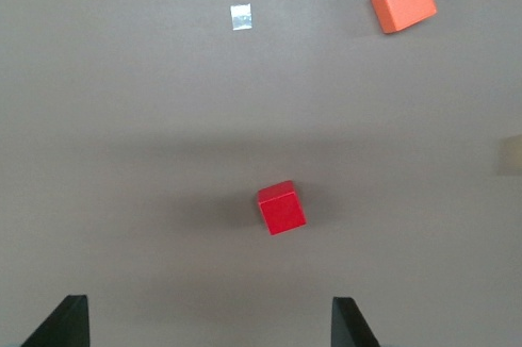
- jaw alignment to the orange block seen at (406, 2): 20 cm right; 20 cm up
- the red block seen at (278, 199) sideways correction: 6 cm right
- gripper advance to level with the red block seen at (278, 199): 35 cm
